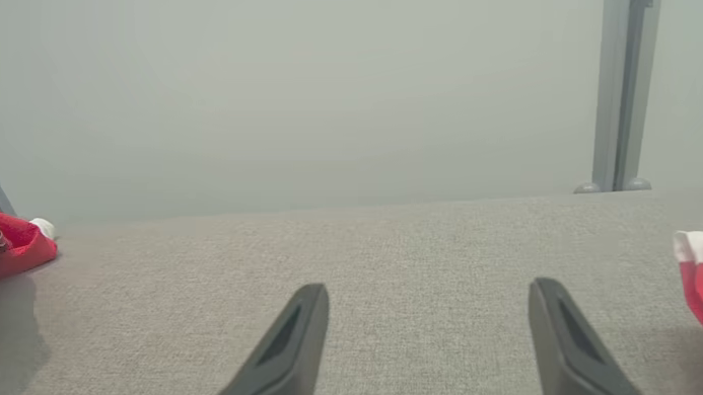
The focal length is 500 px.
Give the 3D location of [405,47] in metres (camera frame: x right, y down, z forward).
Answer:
(0.071, -0.197, 0.679)

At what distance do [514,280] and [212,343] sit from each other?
0.602 ft

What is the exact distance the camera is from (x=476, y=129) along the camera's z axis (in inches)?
27.77

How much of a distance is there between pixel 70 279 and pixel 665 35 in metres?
0.691

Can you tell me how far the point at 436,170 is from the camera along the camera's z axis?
2.441 ft

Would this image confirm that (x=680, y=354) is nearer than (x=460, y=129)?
Yes

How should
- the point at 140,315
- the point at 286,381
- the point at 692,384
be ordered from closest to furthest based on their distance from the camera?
the point at 286,381, the point at 692,384, the point at 140,315

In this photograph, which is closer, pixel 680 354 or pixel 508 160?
pixel 680 354

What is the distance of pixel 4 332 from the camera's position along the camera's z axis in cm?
34.6

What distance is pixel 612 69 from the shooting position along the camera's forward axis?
63.4cm

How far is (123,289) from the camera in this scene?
371 millimetres

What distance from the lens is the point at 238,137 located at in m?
0.788

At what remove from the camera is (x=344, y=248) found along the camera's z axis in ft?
1.231

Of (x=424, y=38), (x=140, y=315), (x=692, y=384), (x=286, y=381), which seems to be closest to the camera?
(x=286, y=381)

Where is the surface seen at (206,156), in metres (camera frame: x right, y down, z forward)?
(-0.219, -0.060, 0.813)

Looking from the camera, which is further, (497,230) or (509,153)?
(509,153)

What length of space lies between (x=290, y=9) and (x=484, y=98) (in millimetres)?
278

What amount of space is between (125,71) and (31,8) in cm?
14.1

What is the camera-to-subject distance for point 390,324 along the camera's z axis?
0.281 m

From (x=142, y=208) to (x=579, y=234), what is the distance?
0.741 meters

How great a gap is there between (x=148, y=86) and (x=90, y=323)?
1.704 feet

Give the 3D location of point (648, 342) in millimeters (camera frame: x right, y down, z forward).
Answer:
(152, 74, 234)

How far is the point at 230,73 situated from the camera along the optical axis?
0.747 m
